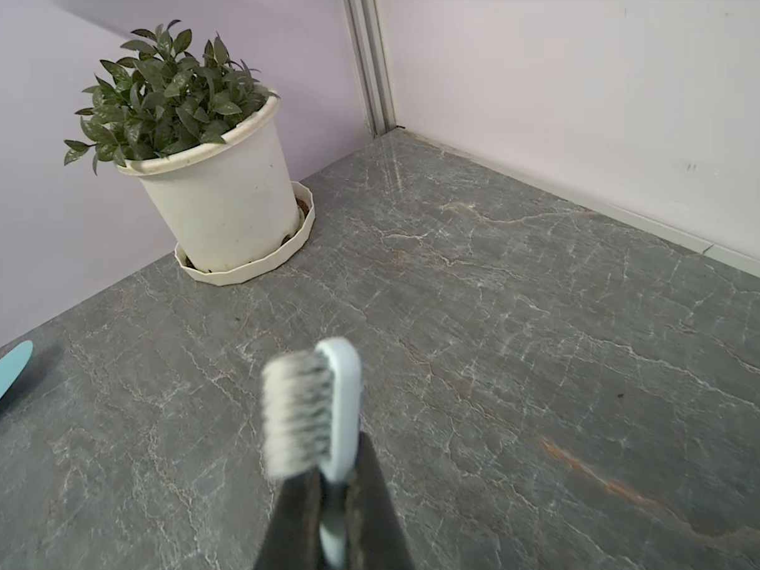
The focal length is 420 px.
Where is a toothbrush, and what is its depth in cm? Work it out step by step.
Pixel: (308, 380)
Endpoints: (264, 456), (355, 459)
Span in pixels = √((355 − 264)² + (459 − 456)²) = 91 px
True span ≈ 1.8 cm
Depth = focal length × true span / span in pixels = 420 × 1.8 / 91 = 8.3 cm
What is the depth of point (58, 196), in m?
0.478
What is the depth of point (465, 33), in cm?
44.8
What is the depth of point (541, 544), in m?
0.208
